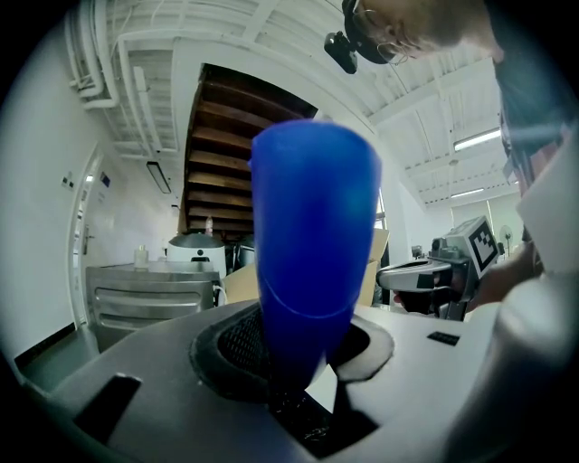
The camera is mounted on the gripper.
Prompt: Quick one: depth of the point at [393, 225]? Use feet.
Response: Roughly 4.8 feet.

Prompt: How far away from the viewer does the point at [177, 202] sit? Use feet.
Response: Roughly 11.2 feet.

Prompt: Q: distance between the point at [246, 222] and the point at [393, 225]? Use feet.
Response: Roughly 7.5 feet.

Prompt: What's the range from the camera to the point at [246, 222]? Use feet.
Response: Roughly 8.0 feet.

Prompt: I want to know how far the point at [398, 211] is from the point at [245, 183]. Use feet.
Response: Roughly 6.7 feet.

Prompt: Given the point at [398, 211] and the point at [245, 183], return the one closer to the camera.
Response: The point at [398, 211].

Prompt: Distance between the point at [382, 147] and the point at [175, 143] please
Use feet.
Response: Roughly 9.5 feet.

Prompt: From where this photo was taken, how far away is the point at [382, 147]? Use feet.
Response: Roughly 4.9 feet.

